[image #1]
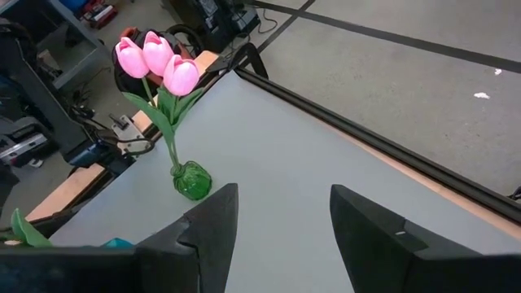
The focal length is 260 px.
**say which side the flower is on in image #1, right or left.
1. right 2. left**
2

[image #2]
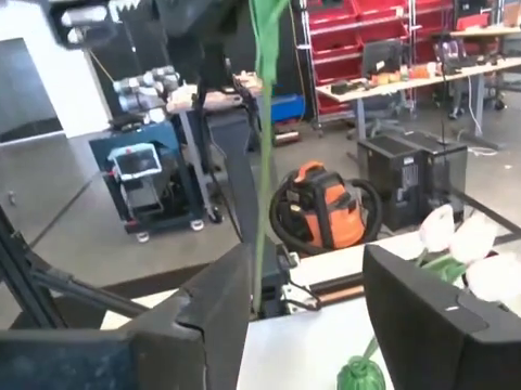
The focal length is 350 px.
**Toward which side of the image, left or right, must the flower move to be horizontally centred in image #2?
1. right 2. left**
2

